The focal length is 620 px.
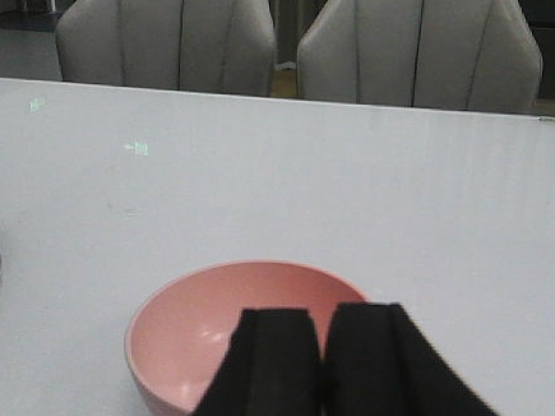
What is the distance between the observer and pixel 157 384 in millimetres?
352

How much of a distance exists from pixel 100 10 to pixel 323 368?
1279 millimetres

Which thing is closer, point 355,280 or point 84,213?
point 355,280

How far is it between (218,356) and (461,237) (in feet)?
0.848

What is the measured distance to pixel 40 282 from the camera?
48.5 cm

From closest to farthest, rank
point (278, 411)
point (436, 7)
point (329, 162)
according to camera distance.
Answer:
point (278, 411) → point (329, 162) → point (436, 7)

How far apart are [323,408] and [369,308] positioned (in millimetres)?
21

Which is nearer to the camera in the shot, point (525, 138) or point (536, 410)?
point (536, 410)

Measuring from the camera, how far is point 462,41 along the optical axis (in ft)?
3.733

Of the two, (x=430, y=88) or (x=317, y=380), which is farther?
(x=430, y=88)

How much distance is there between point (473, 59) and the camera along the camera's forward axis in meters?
1.131

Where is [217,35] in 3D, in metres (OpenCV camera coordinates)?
(-0.121, -0.350, 1.263)

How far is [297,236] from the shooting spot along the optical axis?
549mm

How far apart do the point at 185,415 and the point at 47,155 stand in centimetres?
51.0

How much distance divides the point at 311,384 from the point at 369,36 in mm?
1159

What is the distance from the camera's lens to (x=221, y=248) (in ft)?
1.743

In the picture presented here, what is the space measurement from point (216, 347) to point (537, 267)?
0.272 meters

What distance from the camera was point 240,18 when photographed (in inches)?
47.93

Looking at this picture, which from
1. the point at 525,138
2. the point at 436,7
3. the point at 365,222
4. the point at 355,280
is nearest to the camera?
the point at 355,280

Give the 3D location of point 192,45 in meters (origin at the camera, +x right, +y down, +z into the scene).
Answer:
(-0.177, -0.337, 1.298)

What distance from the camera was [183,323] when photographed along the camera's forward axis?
38.2cm

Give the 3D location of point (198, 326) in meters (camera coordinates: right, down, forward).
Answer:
(-0.048, 0.072, 0.390)

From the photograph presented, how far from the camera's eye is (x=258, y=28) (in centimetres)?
118.8
